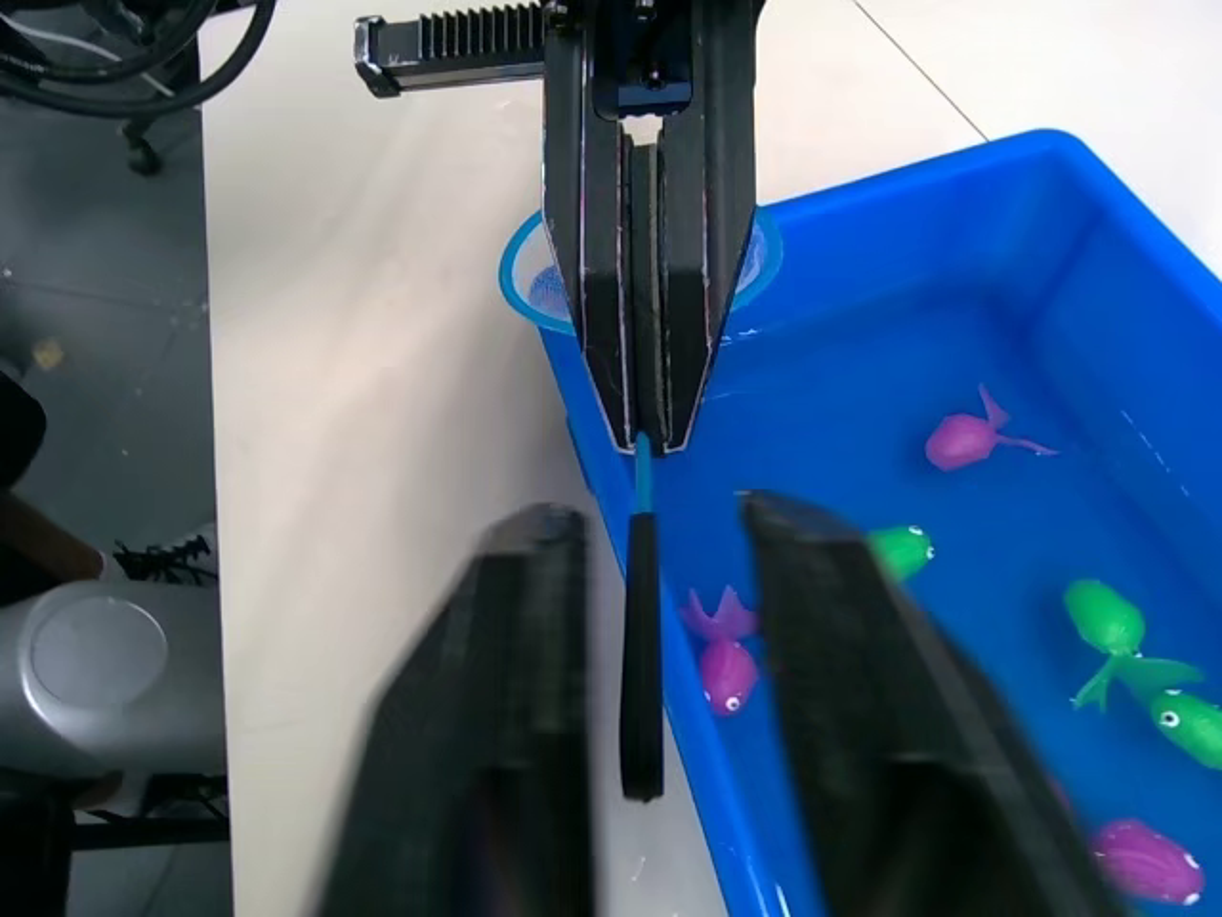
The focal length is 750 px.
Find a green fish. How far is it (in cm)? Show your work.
Location: (1190, 721)
Edge pixels: (1178, 746), (1210, 703)
Apparent size = √((1210 - 1178)² + (746 - 703)²) = 54 px
Real size ≈ 1.5 cm
Distance from the camera = focal length · real size / apparent size = 750 · 1.5 / 54 = 20.8 cm
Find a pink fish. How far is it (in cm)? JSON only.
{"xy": [965, 438], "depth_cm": 26.0}
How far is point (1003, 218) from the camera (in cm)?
28.0
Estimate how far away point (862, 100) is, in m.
0.399
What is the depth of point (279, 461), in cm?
32.7
